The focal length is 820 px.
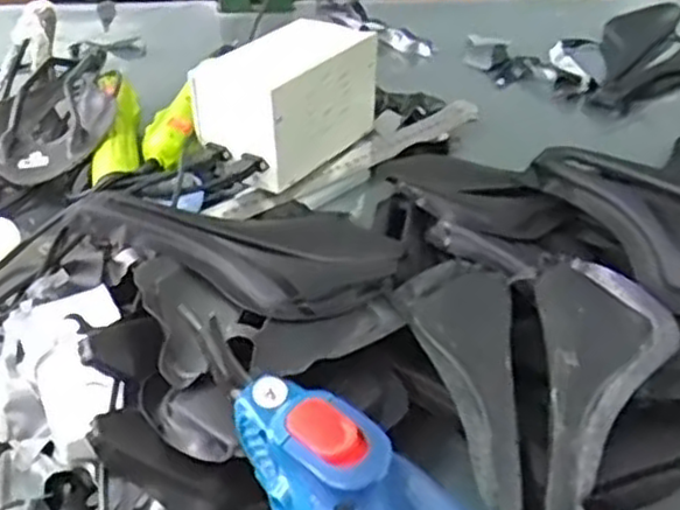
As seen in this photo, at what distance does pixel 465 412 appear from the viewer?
1.617 ft

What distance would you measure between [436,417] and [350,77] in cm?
32.7

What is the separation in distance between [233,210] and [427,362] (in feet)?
0.803

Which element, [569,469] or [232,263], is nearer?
[569,469]

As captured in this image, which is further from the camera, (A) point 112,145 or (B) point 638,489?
(A) point 112,145

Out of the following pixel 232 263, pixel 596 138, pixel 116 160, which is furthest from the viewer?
pixel 596 138

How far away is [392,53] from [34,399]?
2.007 feet

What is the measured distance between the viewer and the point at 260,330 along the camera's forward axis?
488mm

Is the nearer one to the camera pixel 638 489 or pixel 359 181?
pixel 638 489

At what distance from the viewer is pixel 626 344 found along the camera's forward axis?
515mm

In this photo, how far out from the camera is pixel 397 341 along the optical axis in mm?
513

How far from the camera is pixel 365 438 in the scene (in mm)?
236

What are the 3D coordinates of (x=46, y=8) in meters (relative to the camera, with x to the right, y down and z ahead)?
(-0.303, -0.254, 0.806)

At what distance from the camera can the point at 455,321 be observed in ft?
1.774

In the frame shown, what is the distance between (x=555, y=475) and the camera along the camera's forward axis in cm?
47.3

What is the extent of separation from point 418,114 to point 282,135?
208 mm

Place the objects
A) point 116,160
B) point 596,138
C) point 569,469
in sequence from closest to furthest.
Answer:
1. point 569,469
2. point 116,160
3. point 596,138

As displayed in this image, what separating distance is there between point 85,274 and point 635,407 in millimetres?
368

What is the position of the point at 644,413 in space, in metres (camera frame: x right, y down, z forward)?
(0.178, 0.093, 0.525)

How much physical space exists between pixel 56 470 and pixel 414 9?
70.7 centimetres

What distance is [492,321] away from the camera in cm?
54.6

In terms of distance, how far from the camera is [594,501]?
18.61 inches

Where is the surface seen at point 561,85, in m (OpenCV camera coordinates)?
(0.228, -0.177, 0.878)
